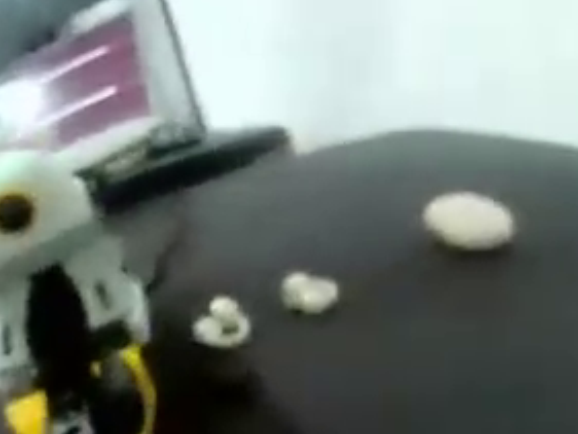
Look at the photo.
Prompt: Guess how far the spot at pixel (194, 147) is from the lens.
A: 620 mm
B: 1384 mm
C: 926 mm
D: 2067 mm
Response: B

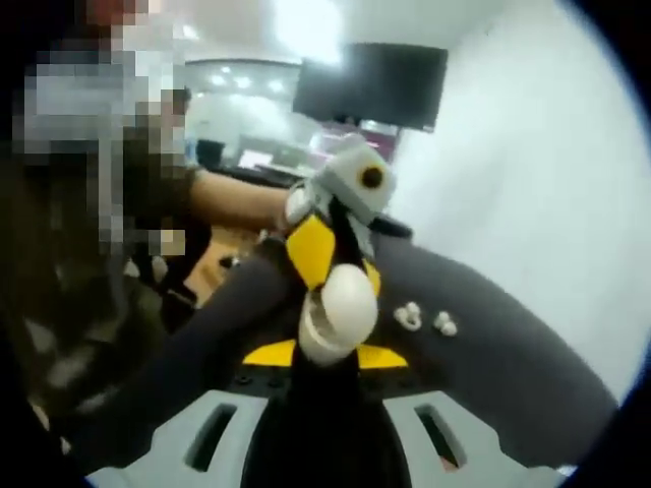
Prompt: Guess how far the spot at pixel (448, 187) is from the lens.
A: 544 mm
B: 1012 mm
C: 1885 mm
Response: B

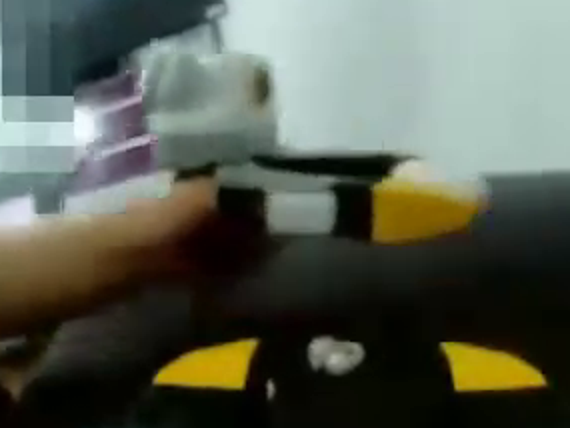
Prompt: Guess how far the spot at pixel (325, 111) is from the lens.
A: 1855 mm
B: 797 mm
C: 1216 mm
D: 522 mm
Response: C

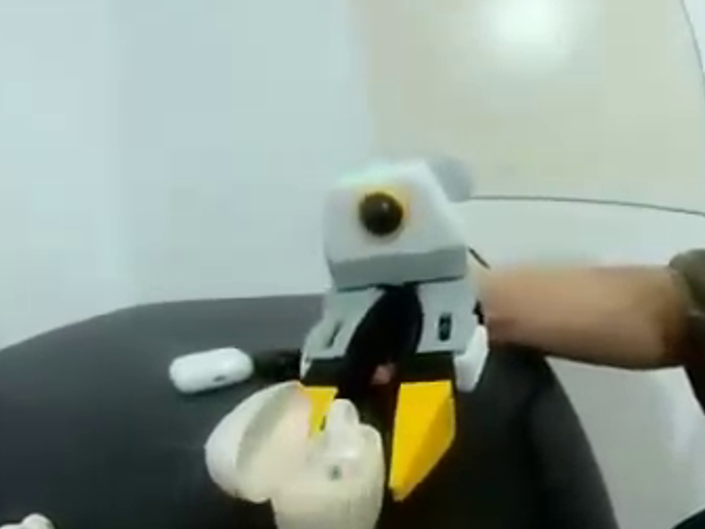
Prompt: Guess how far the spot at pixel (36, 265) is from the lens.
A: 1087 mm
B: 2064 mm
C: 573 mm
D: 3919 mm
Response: C

